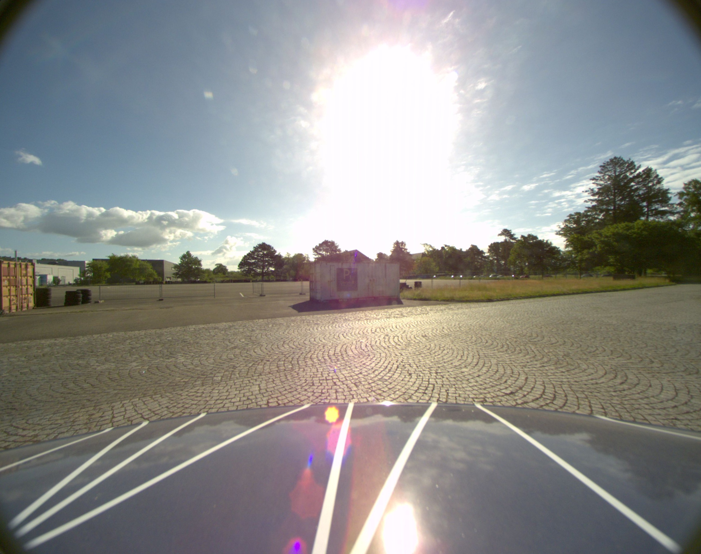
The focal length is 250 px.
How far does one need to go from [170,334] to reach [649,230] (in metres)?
68.4

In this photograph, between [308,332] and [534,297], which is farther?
[534,297]

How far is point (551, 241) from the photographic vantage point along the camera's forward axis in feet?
192

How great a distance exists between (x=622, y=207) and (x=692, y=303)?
2696 inches

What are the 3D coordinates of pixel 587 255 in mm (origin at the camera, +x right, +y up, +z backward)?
(47330, 4836, -49570)

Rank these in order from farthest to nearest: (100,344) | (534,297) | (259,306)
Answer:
(534,297) > (259,306) > (100,344)

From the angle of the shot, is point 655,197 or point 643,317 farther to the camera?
point 655,197

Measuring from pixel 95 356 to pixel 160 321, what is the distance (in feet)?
16.0

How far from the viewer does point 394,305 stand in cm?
1481

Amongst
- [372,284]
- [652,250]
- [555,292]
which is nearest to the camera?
[372,284]

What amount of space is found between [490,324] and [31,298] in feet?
75.2

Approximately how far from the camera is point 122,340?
24.1 feet

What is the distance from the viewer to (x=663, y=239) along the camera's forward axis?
1638 inches

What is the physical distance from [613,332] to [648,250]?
55.6 meters

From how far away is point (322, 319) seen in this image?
10.3 metres

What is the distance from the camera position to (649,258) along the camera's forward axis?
42.3 meters

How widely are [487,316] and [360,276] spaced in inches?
328

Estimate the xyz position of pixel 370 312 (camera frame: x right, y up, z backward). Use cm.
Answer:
(95, -164, -1223)

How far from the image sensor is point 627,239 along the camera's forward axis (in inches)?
1750

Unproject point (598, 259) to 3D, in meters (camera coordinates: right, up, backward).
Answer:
(47.33, 3.89, -47.19)

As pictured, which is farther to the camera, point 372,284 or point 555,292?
point 555,292

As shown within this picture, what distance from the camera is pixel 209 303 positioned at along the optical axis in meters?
16.4

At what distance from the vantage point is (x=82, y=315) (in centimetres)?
1204
